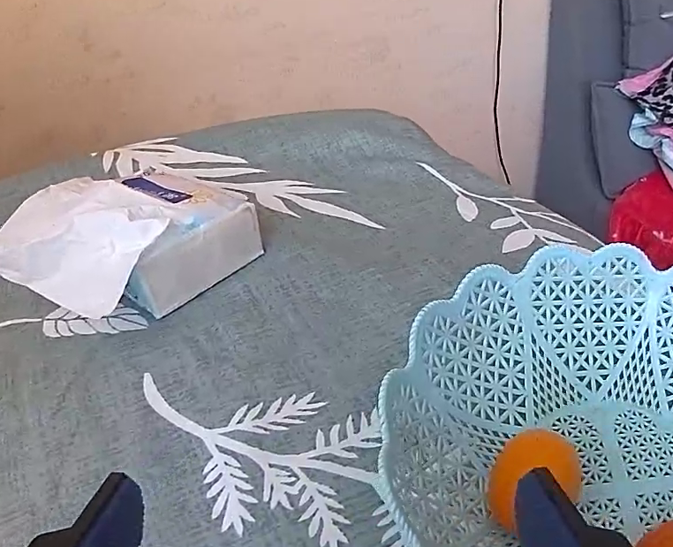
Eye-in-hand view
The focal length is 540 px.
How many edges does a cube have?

Twelve edges

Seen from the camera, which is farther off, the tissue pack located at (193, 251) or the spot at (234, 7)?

the spot at (234, 7)

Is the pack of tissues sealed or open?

The pack is open, with a tissue sticking out of it.

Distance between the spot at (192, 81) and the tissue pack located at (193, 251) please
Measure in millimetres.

902 mm

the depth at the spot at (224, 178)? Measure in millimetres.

454 mm

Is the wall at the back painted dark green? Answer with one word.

No

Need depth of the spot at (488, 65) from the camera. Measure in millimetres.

1384 mm

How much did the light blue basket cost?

Can't tell from the photo.

